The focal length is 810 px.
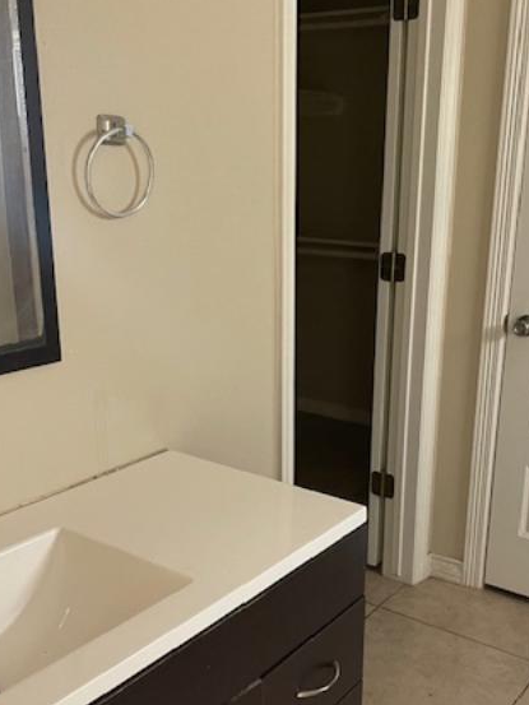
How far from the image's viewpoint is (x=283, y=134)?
74.4 inches

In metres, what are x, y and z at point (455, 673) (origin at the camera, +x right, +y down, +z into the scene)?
(0.56, 0.94, 2.31)

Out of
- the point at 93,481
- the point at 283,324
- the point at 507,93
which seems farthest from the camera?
the point at 507,93

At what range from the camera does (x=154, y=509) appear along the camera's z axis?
1457 millimetres

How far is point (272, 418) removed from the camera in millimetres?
1995

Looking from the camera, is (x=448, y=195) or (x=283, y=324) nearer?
(x=283, y=324)

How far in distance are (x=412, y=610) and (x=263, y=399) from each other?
1.13 m

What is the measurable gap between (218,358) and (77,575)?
638 millimetres

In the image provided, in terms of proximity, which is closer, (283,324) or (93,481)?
(93,481)

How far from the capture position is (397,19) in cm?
249

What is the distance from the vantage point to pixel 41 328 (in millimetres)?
1439

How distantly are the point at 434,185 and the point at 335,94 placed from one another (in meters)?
1.71

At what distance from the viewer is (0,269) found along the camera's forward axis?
1.37m

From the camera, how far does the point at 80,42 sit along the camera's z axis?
1.43 meters

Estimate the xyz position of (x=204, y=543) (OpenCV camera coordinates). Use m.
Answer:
(-0.10, 0.31, 1.32)

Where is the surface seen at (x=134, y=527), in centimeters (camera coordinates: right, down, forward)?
(-22, 30, 138)

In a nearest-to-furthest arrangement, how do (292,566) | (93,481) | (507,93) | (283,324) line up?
(292,566)
(93,481)
(283,324)
(507,93)

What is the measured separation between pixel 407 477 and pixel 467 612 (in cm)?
49

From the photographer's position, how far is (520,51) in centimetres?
238

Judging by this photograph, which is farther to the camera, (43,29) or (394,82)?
(394,82)

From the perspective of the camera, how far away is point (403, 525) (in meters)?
2.77

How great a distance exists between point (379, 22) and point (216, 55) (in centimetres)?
238

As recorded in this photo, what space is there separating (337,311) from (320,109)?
1001 mm
